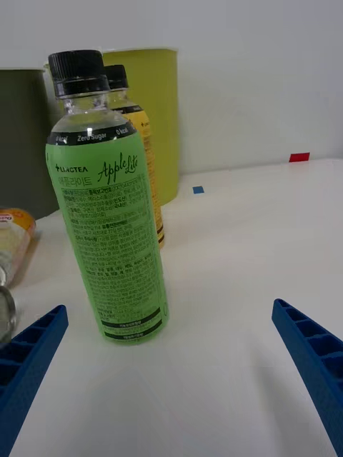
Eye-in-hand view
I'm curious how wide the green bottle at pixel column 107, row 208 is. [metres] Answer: My estimate is 0.059 m.
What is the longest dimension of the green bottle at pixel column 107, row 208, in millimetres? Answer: around 197 mm
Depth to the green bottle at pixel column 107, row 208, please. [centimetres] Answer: Depth: 16.8 cm.
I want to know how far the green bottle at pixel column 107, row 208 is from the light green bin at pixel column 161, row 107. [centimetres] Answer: My estimate is 29.4 cm.
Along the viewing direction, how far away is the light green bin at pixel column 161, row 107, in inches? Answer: Roughly 16.1 in.
